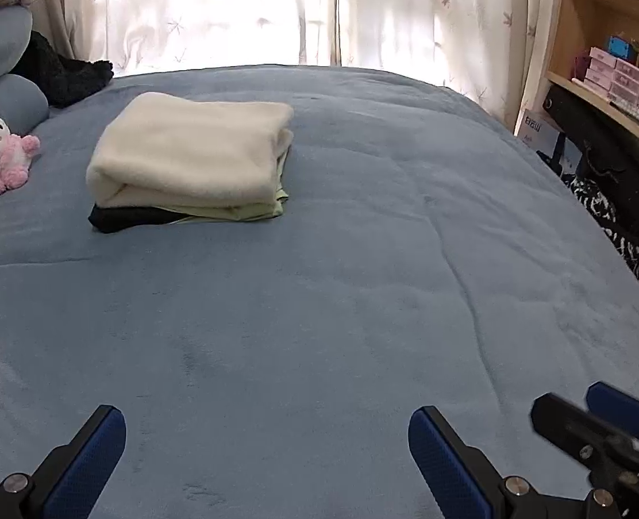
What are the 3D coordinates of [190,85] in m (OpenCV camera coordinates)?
(-0.365, -0.544, 0.945)

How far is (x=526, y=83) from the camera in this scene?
45.89 inches

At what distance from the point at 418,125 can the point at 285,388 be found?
2.475ft

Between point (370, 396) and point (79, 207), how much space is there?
1.664 feet

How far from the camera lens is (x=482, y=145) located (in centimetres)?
81.9

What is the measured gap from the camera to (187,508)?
0.200 m

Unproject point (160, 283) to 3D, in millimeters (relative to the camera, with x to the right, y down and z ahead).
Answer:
(-178, 24, 371)

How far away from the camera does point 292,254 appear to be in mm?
431

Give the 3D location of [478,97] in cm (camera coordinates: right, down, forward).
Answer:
(66.9, -67.6, 125.1)

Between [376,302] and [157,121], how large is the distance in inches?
16.35

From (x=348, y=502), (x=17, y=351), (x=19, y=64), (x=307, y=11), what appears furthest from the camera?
(x=307, y=11)

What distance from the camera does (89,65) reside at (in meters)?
0.939

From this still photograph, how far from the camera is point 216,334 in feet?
1.078

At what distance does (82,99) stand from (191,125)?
74.8cm

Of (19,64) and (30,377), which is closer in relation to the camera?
(30,377)

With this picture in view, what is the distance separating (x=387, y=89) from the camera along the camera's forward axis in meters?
1.042

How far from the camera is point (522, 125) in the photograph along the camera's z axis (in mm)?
1293

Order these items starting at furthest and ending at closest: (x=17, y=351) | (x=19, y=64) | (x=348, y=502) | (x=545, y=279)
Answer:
(x=19, y=64)
(x=545, y=279)
(x=17, y=351)
(x=348, y=502)

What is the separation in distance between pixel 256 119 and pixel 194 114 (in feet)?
0.339

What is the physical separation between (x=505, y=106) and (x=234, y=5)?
1.104 metres

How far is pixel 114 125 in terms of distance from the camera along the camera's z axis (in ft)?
1.514

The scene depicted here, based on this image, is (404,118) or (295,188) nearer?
(295,188)
